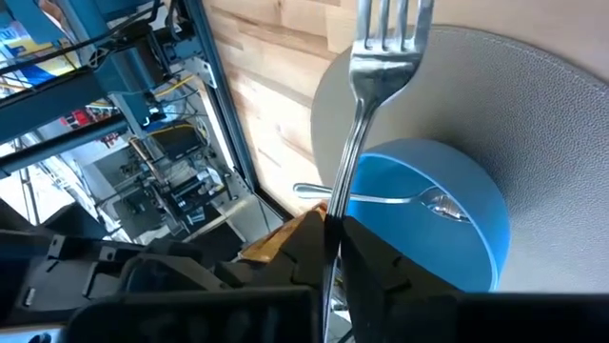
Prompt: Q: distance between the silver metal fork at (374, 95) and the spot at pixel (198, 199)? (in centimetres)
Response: The direct distance between the silver metal fork at (374, 95) and the spot at pixel (198, 199) works out to 435.9 centimetres.

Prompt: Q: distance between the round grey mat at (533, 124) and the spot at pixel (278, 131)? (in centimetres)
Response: The direct distance between the round grey mat at (533, 124) and the spot at pixel (278, 131) works out to 36.5 centimetres.

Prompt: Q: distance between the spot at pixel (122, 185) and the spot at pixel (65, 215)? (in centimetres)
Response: The direct distance between the spot at pixel (122, 185) and the spot at pixel (65, 215) works out to 397.1 centimetres.

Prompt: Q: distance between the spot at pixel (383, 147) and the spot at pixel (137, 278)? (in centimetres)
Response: The direct distance between the spot at pixel (383, 147) and the spot at pixel (137, 278) works out to 17.8 centimetres.

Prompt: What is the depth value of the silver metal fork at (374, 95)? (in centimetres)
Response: Looking through the camera, the silver metal fork at (374, 95) is about 9.9 centimetres away.

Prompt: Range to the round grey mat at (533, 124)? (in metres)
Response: The z-distance from the camera to the round grey mat at (533, 124) is 0.199 metres.

